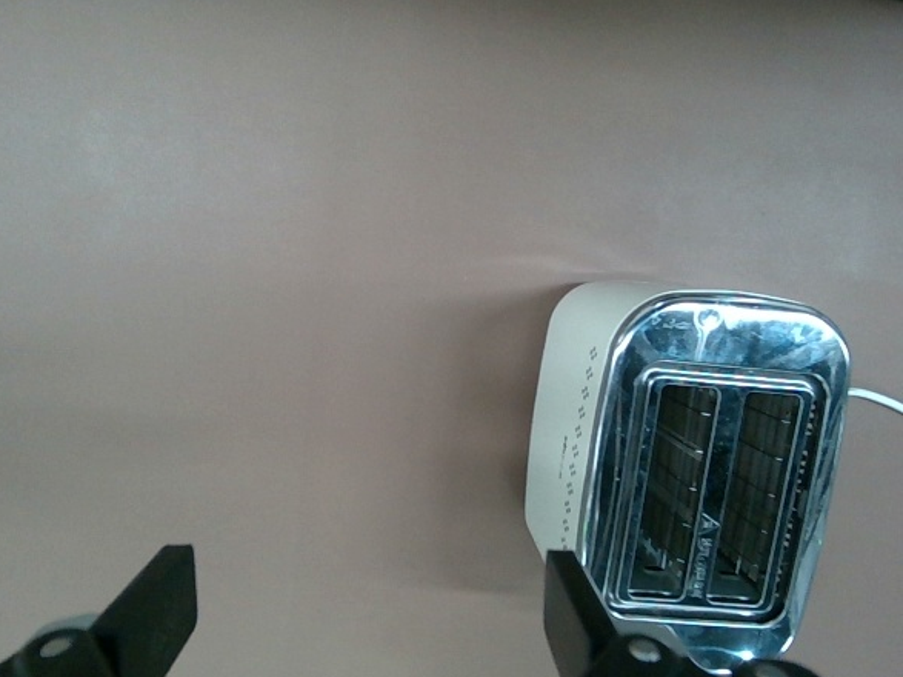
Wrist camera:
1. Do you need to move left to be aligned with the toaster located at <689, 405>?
Nope.
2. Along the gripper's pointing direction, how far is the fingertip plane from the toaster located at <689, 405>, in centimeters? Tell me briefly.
20.2 centimeters more.
